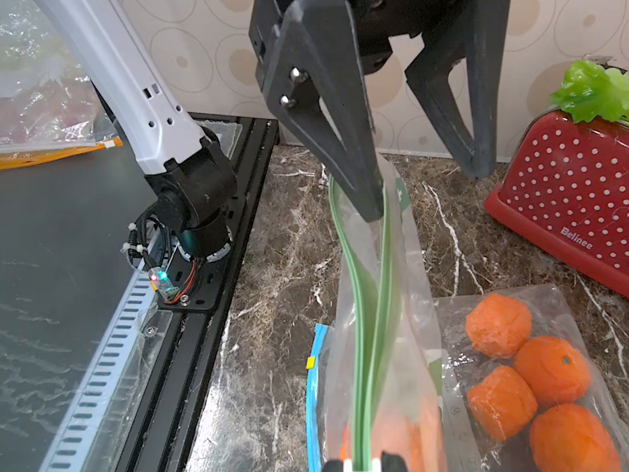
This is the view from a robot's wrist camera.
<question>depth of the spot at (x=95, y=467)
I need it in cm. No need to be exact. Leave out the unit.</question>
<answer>38</answer>
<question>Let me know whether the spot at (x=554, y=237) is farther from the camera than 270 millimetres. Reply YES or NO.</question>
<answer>YES</answer>
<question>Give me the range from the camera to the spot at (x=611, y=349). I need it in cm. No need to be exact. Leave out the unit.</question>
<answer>44</answer>
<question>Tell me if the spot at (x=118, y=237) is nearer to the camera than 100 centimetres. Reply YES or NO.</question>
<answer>YES</answer>
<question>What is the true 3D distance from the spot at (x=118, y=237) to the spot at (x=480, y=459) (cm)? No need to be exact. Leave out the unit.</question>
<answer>53</answer>
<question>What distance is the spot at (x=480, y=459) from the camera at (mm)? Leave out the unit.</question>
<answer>363</answer>
